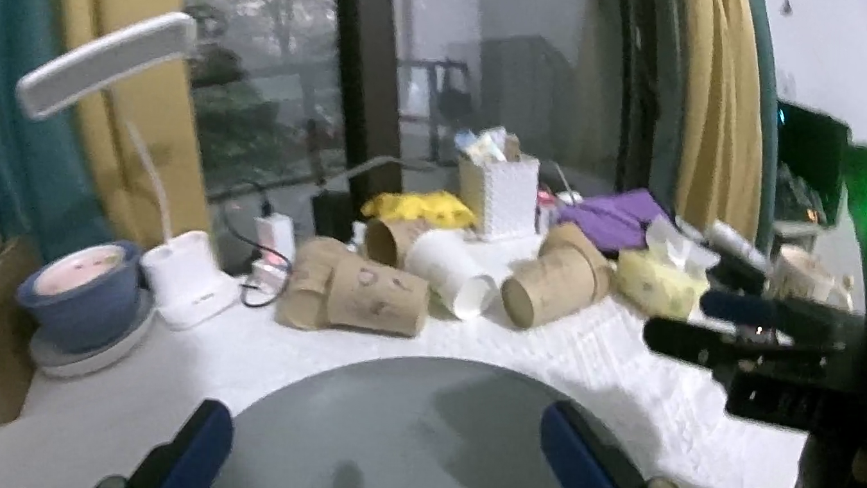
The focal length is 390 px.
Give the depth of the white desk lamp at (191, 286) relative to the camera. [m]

It's 0.44 m away.

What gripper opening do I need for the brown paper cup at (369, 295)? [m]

I'd put it at 0.06 m.

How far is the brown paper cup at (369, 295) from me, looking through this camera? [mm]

About 358 mm from the camera.

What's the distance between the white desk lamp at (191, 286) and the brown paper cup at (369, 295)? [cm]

It comes to 23 cm.

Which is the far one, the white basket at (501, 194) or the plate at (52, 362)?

That would be the white basket.

